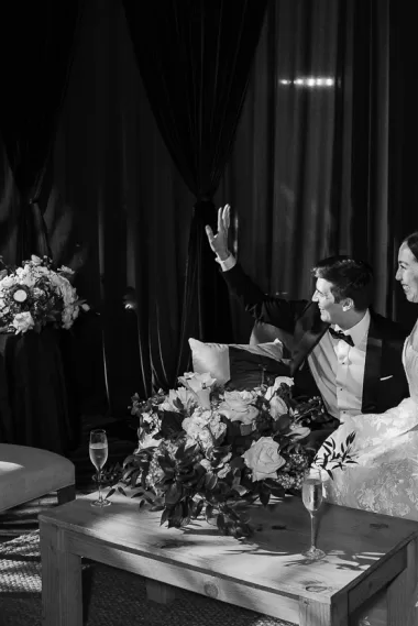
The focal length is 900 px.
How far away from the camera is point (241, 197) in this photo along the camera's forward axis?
5.32 metres

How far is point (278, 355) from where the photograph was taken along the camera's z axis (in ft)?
13.6

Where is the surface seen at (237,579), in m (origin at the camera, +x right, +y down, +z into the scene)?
(0.07, 0.66, 2.23)

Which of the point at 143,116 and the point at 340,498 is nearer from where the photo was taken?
the point at 340,498

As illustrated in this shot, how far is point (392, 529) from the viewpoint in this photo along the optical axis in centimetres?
249

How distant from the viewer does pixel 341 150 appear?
184 inches

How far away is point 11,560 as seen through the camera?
3.70m

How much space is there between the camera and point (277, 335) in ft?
13.9

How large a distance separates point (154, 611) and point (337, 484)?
0.79 metres

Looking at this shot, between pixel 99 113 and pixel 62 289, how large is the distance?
1.79 meters

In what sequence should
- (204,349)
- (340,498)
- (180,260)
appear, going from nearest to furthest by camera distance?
(340,498) < (204,349) < (180,260)

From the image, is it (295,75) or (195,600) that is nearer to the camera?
(195,600)

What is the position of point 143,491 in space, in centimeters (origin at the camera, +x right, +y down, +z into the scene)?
(-20, 54, 273)

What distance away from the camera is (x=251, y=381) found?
12.8 feet

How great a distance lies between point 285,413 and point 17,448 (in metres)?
1.32

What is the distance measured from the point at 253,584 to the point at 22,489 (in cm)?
125

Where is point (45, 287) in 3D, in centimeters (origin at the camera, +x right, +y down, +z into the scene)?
(-87, -14, 489)

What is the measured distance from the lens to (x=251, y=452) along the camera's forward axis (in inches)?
96.7

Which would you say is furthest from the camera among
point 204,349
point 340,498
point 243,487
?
point 204,349

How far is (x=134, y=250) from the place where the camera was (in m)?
6.08

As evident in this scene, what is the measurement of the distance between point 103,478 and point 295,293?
2480 mm

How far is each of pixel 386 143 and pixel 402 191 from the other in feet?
0.85

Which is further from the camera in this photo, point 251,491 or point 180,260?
point 180,260
